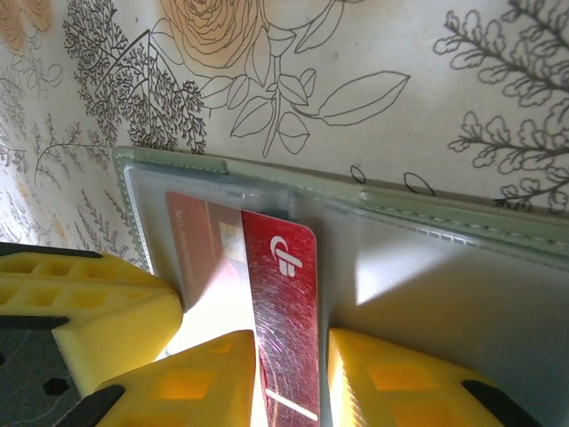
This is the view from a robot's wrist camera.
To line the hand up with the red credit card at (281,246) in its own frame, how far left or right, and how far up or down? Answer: Left: 3 mm, then up: 27 mm.
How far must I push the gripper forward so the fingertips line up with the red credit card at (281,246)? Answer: Roughly 7 mm.
